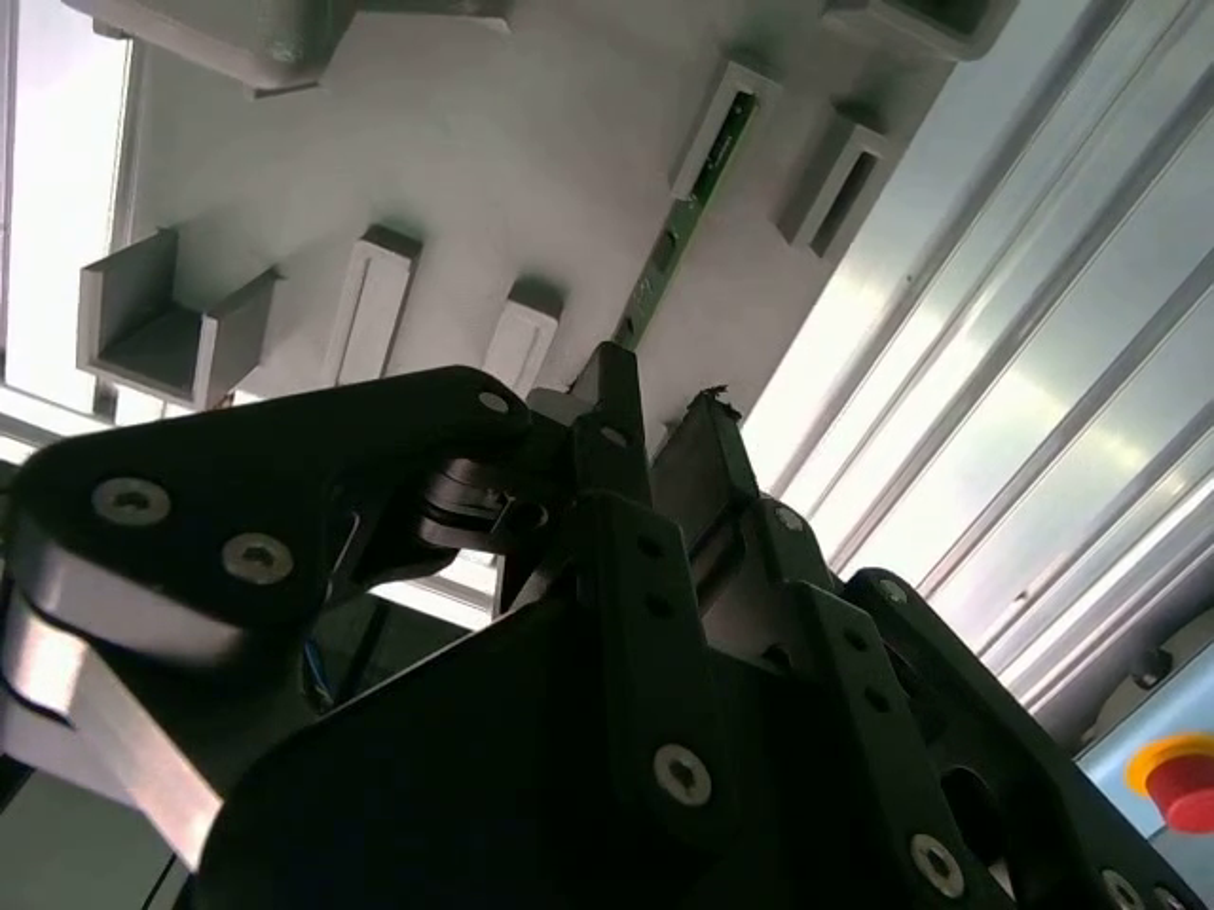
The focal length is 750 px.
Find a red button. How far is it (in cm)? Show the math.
Pixel: (1182, 782)
Edges: (1179, 757), (1179, 831)
Size in the image = 831 - 757 = 74 px
True size ≈ 2.6 cm
Distance from the camera = focal length * true size / size in the image = 750 * 2.6 / 74 = 26.4 cm
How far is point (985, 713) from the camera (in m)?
0.10
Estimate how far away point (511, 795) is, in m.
0.06
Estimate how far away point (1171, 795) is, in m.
0.27
